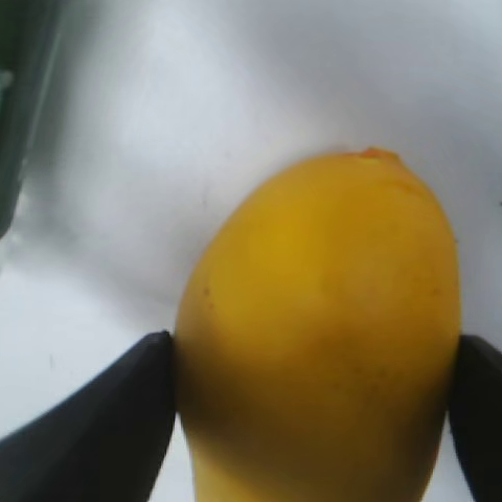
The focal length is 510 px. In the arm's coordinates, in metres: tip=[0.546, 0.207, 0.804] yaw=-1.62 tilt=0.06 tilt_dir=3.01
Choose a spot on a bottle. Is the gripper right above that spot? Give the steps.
Bottle: pixel (10, 33)
Spot straight below the gripper: (311, 385)
Gap right in the image ≈ -0.049 m
Gap up in the image ≈ 0.076 m
Image right, in the arm's axes = (cos(yaw), sin(yaw)) = (cos(-1.62), sin(-1.62)) = (-0.049, -0.999)
Image up, in the arm's axes = (-sin(yaw), cos(yaw)) = (0.999, -0.049)
Move = gap right * image right + gap up * image up = -0.049 * (-0.049, -0.999) + 0.076 * (0.999, -0.049) = (0.078, 0.045) m
Target = tip + move = (0.546, 0.207) + (0.078, 0.045) = (0.624, 0.252) m
Distance to move = sqrt(0.078^2 + 0.045^2) = 0.090 m
Lined up (within 0.02 m)? 0.090 >= 0.02, so no
